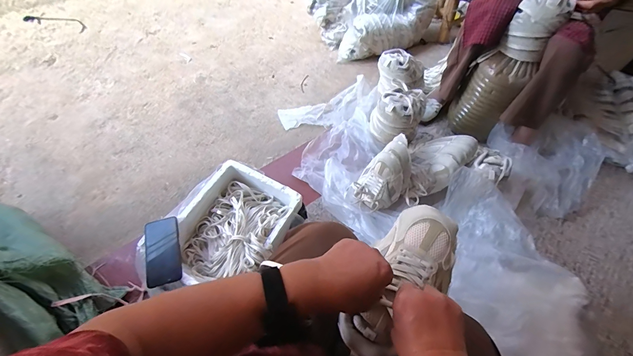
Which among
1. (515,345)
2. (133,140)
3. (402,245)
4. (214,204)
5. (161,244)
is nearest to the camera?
(402,245)

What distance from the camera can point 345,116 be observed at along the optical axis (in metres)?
1.178

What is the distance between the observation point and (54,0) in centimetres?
179.3

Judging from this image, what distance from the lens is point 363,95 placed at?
1257 mm

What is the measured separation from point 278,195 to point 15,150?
1.195 m

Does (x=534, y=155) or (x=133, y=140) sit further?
(x=133, y=140)

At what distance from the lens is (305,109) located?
1.244 meters

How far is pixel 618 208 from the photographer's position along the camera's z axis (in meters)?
1.045

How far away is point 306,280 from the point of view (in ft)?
1.056

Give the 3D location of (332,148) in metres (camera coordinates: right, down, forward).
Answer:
(0.056, -0.106, 1.088)

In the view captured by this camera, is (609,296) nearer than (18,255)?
No

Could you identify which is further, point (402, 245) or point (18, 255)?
point (18, 255)

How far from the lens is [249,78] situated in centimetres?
140.1

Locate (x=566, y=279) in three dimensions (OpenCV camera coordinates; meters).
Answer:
(0.622, 0.253, 0.753)

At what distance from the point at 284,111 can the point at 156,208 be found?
61.1 cm

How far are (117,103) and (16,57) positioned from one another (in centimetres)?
88.2

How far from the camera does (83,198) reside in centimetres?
105.2

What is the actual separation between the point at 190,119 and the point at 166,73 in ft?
1.254

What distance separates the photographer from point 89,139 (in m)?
1.227

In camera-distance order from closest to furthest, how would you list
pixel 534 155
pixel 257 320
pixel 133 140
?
pixel 257 320, pixel 534 155, pixel 133 140

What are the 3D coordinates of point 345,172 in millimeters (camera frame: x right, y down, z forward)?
(95, -18, 988)

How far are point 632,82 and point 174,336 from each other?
1.619 meters

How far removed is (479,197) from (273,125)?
782 mm
